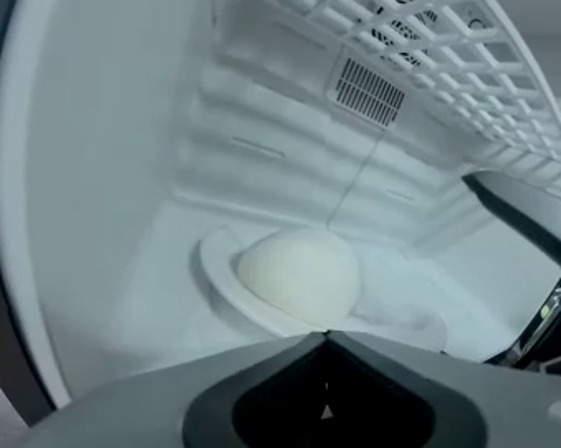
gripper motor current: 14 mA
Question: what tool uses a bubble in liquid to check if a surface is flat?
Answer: a spirit level

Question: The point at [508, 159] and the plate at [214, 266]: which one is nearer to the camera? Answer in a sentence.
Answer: The plate at [214, 266] is nearer.

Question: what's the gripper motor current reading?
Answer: 14 mA

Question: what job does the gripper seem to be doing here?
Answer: it seems to be putting a dish with a pale rounded thing into a fridge or freezer, or taking it out.

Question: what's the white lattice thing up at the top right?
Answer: a shelf or rack

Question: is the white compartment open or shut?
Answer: open

